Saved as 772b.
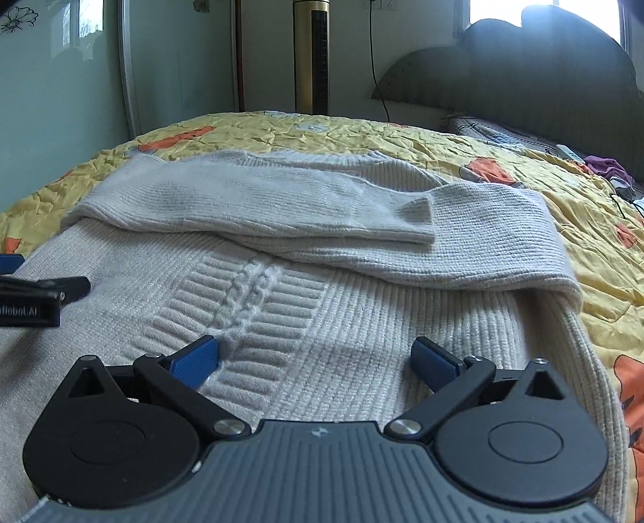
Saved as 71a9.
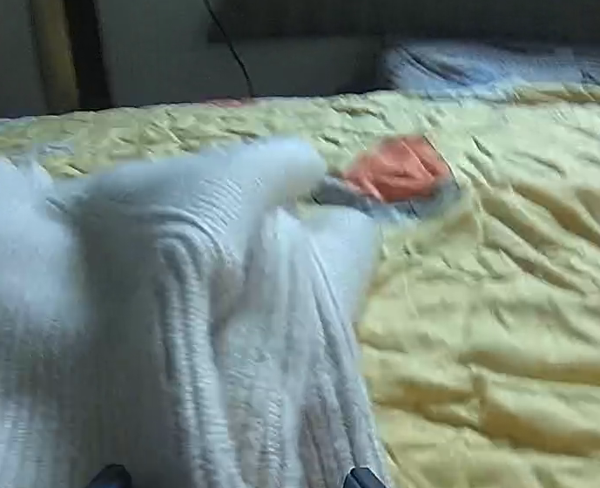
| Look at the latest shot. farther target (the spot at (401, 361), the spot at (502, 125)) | The spot at (502, 125) |
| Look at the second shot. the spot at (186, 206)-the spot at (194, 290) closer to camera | The spot at (194, 290) |
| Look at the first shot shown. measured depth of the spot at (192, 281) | 0.181 metres |
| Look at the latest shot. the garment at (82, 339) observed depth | 0.195 metres |
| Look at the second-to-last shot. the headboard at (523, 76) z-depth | 0.964 metres |
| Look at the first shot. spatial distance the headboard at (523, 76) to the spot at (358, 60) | 0.831 metres |
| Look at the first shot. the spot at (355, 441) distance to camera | 0.052 metres |
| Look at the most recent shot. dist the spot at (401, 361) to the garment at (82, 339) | 0.131 metres |
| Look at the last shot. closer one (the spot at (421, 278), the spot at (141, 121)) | The spot at (421, 278) |
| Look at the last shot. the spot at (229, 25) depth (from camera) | 1.468 metres |
